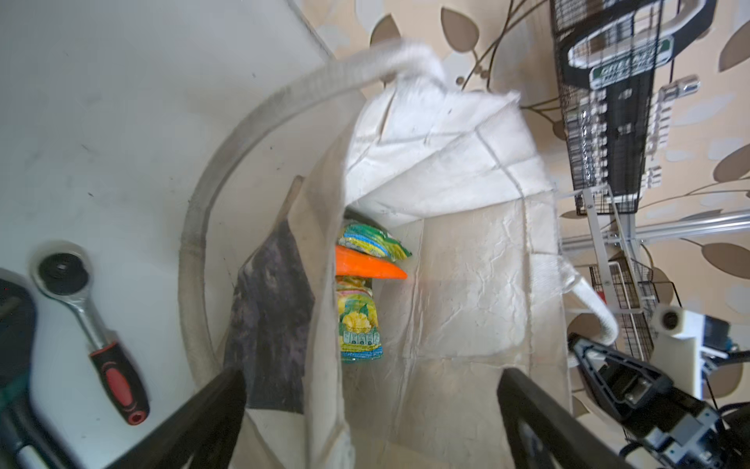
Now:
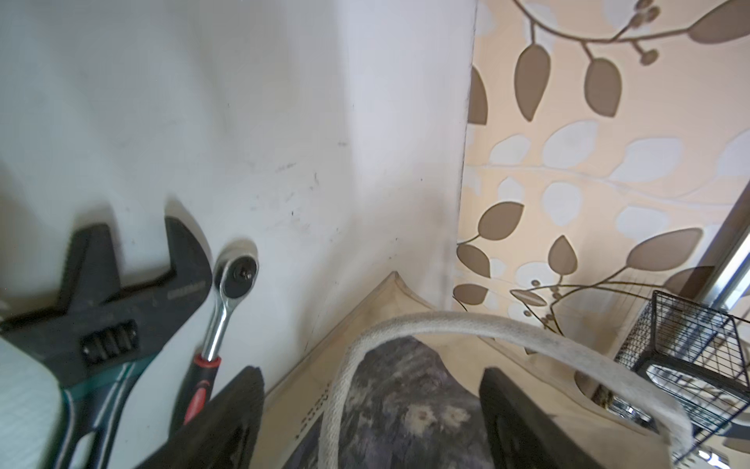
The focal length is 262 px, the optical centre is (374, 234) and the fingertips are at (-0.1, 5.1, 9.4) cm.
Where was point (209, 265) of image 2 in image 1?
[14, 283]
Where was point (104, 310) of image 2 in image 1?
out of view
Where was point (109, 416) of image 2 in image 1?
[27, 432]
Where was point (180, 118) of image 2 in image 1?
out of view
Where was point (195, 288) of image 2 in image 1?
[10, 306]
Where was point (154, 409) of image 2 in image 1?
[91, 405]
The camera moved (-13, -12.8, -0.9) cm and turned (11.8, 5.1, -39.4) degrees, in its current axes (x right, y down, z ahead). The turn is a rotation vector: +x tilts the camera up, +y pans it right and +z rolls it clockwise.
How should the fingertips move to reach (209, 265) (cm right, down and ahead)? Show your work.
Same point in image 1: (14, 283)
Lens distortion: small
Corrected for the turn = (14, 283) rotated by (-11.8, -5.1, 39.4) degrees = (-4, 69)
Shift in x = -4 − 209 = -213 px
Pixels from centre = -4 − 374 = -378 px
Depth = (focal length × move right − pixels from centre × move ahead) ÷ shift = (262 × (-13) − (-378) × (-0.9)) ÷ (-213) = (-3406 − 340.2) ÷ (-213) = -3746.2 ÷ (-213) = 17.6 cm
Right of the camera ≈ -11.1 cm
Down from the camera ≈ 1.9 cm
Offset = (right, down, depth) − fingertips = (-11.1, 1.9, 17.6) − (-0.1, 5.1, 9.4) = (-11.0, -3.2, 8.2) cm
Would the fingertips close on that exact spot? no
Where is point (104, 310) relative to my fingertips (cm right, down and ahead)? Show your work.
Same point in image 1: out of view, so can't triangulate
Estimated depth ≈ 13.7 cm
Right of the camera ≈ -14.2 cm
Down from the camera ≈ 3.7 cm
Offset = (right, down, depth) − fingertips = (-14.2, 3.7, 13.7) − (-0.1, 5.1, 9.4) = (-14.1, -1.4, 4.3) cm
Would the fingertips close on that exact spot? no
